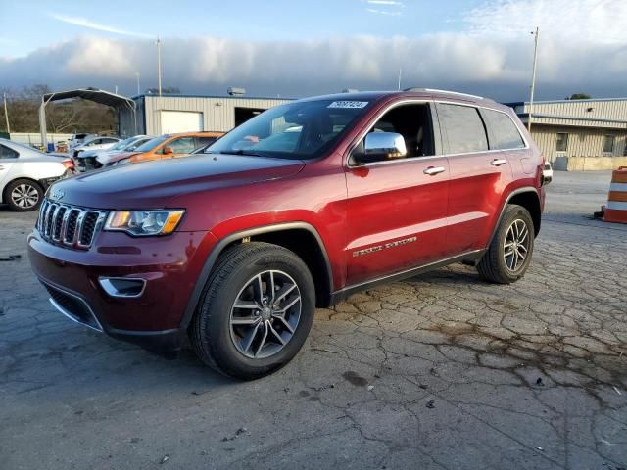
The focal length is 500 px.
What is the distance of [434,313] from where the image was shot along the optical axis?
14.3ft

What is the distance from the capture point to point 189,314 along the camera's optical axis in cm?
279

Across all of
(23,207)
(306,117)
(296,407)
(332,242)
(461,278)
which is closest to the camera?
(296,407)

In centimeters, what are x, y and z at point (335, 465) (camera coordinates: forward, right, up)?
(233, 10, -109)

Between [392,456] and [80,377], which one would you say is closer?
[392,456]

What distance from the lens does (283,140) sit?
391cm

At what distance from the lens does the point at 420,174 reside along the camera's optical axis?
3914mm

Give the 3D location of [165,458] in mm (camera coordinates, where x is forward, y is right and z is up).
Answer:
(2373, -711, -1073)

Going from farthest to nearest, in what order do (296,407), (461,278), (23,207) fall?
(23,207), (461,278), (296,407)

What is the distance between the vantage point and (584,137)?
36.0 m

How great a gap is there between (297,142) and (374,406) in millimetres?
1997

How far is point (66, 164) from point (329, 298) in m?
9.40

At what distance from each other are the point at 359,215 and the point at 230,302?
3.69 feet

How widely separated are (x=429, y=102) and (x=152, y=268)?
9.13 feet

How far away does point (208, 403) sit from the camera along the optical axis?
288cm

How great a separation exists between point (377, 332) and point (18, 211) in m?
9.17

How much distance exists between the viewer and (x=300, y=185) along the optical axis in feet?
10.4

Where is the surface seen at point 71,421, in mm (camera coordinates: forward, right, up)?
(2688, -1316, -1013)

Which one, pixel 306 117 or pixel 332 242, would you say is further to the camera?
pixel 306 117

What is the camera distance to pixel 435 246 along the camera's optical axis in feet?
13.6

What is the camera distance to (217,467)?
2.31 meters

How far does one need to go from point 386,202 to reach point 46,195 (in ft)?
7.89

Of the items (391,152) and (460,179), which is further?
(460,179)
